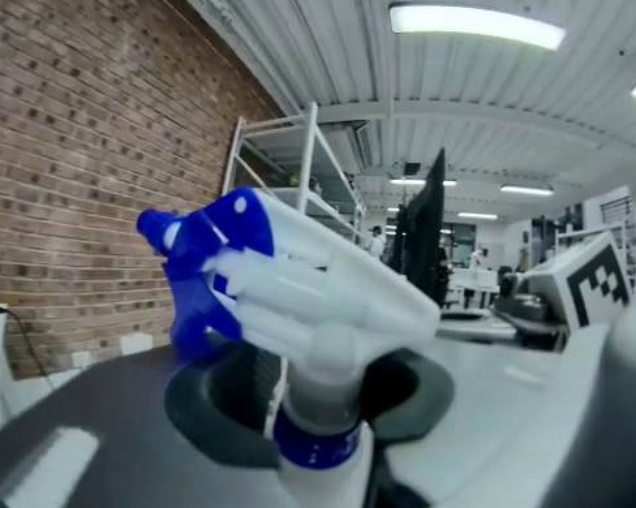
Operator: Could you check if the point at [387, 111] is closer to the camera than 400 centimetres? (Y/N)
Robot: Y
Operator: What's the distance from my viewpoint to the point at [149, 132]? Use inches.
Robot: 24.8 inches, roughly.
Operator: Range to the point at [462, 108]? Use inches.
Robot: Roughly 60.3 inches.
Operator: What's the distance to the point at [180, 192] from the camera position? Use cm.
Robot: Somewhere near 89.0 centimetres.
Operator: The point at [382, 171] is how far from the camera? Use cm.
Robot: Approximately 312.3 centimetres.
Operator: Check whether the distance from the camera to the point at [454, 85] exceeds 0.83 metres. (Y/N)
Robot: Y
